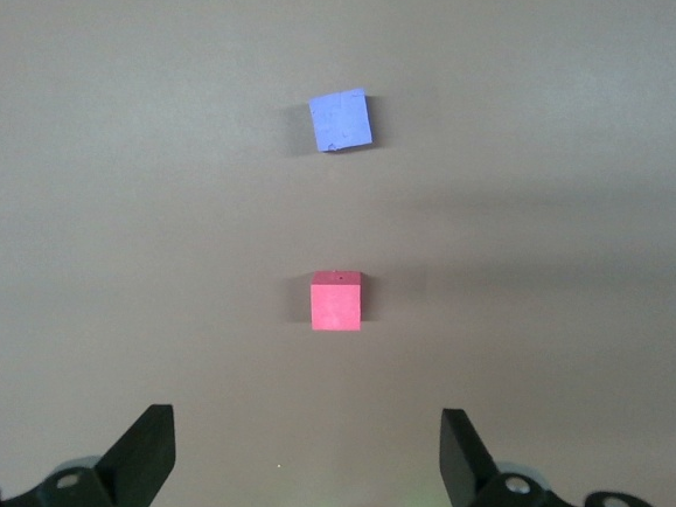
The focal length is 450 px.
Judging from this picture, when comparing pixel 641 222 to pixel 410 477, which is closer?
pixel 641 222

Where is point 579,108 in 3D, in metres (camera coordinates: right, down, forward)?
(0.292, -0.176, 0.547)

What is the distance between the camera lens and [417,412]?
640 millimetres

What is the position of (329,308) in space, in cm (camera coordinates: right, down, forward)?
(-1.0, 6.8, 55.3)

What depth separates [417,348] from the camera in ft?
2.031

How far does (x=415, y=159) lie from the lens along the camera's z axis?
1.860 feet

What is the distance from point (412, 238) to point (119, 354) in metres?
0.441

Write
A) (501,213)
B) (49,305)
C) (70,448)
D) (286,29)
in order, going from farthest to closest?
(70,448)
(49,305)
(501,213)
(286,29)

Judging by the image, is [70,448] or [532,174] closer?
[532,174]

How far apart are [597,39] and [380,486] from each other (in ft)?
2.167

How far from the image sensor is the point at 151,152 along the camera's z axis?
0.576 meters

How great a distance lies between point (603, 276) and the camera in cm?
58.9

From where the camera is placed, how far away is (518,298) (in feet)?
1.967

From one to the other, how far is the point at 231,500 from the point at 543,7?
792mm

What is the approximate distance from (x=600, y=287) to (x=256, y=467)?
1.802 ft

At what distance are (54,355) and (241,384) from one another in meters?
0.273

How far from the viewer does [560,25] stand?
20.83 inches

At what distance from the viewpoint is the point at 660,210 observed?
0.570 m

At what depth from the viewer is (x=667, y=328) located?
0.601 meters

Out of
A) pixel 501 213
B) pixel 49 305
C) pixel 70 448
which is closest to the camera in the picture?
pixel 501 213

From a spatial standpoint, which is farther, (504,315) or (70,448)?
(70,448)

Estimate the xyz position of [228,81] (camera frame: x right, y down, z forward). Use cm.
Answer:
(-13.4, -21.0, 55.5)

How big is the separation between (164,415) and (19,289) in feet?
2.024
